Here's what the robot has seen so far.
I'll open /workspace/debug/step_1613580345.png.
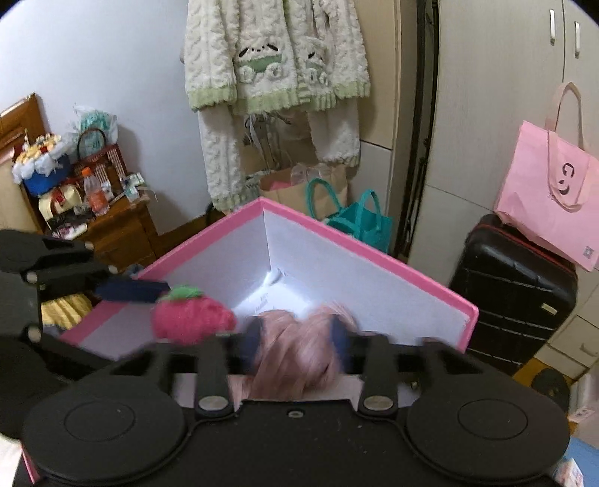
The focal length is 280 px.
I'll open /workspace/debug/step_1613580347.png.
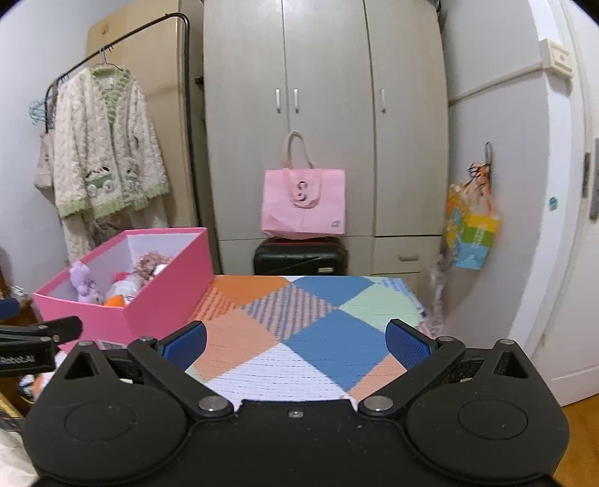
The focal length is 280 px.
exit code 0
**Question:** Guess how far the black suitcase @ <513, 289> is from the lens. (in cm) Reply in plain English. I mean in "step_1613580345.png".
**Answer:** It's 52.1 centimeters away.

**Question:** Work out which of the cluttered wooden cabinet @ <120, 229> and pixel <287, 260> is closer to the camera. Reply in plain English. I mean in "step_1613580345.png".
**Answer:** That's pixel <287, 260>.

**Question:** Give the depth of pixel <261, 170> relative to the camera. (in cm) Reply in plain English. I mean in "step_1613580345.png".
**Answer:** Close to 126.3 centimeters.

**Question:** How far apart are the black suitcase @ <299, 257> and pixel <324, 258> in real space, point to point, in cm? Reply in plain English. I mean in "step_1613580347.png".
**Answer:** ~9.0 centimeters

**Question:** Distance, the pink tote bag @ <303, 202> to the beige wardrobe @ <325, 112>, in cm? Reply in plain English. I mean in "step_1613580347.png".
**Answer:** roughly 39.2 centimeters

